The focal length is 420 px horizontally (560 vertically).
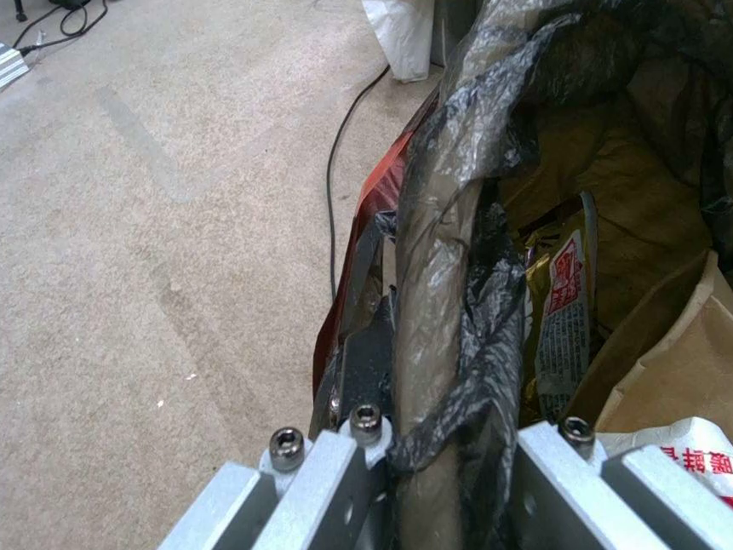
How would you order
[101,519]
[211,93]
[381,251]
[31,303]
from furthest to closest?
[211,93], [31,303], [101,519], [381,251]

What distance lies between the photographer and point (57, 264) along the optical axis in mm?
616

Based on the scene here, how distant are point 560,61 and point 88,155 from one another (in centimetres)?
86.6

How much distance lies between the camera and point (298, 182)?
680 mm

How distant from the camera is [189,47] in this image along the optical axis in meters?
1.018

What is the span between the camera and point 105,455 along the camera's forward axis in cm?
43.8

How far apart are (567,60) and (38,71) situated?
128.0 cm

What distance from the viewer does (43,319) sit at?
55.6cm

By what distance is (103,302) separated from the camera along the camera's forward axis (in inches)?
22.17

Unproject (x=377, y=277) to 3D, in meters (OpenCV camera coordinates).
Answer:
(0.004, 0.001, 0.147)

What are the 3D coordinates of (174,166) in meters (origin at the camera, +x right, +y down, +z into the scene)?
(-0.334, -0.142, 0.734)

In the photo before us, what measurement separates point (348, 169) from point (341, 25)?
0.447 meters

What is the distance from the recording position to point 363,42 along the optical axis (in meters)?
0.941

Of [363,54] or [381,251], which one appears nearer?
[381,251]

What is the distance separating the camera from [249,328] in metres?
0.519

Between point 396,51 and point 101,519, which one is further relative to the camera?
point 396,51

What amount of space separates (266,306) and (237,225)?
14.5cm
